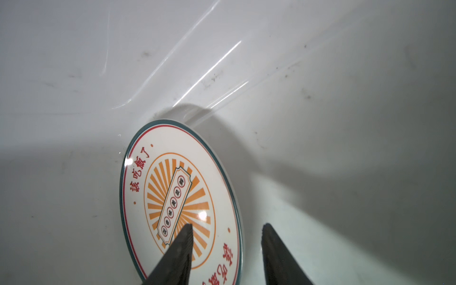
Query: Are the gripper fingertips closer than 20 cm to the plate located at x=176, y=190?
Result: Yes
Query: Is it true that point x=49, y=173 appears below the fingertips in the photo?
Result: No
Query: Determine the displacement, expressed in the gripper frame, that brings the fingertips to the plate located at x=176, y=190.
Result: Left: 5.1 cm; down: 3.2 cm; forward: 6.6 cm
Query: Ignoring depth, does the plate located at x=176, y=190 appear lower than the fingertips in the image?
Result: No
